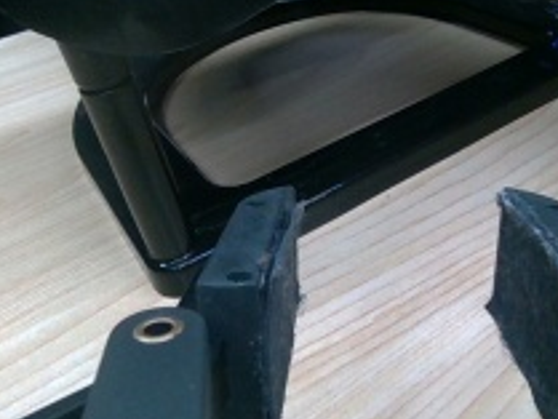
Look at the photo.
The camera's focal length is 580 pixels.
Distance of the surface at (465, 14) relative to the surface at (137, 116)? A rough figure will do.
240 mm.

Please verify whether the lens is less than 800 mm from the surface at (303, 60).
Yes.

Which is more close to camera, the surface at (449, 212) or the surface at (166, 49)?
The surface at (166, 49).

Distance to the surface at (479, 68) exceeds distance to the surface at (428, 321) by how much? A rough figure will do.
118 mm.

